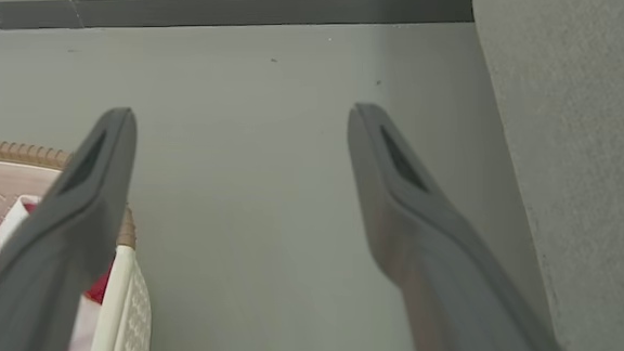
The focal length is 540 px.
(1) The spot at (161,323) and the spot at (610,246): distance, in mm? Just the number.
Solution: 296
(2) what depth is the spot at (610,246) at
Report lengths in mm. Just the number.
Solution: 245
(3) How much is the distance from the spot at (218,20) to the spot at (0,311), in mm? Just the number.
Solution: 525
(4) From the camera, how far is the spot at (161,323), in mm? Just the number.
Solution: 409
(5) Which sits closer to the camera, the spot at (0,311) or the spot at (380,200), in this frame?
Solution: spot at (0,311)
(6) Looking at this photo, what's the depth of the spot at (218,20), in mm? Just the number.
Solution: 551
